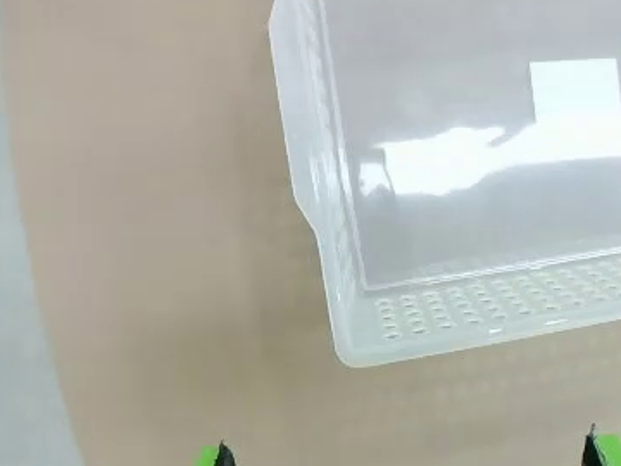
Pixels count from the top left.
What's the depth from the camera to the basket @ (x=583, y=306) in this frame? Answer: ~10.2 inches.
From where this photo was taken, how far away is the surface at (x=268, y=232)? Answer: ~12.8 inches.
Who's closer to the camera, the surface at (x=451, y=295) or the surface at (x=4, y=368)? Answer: The surface at (x=451, y=295).
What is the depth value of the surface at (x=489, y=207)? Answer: ~12.5 inches.
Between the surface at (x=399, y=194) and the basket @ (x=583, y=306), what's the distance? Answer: ~4.3 inches.
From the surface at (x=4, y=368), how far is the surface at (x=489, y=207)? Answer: ~44.3 inches.
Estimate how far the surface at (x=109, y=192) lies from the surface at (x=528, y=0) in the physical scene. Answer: ~9.6 inches.
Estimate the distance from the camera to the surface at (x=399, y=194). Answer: ~12.5 inches.
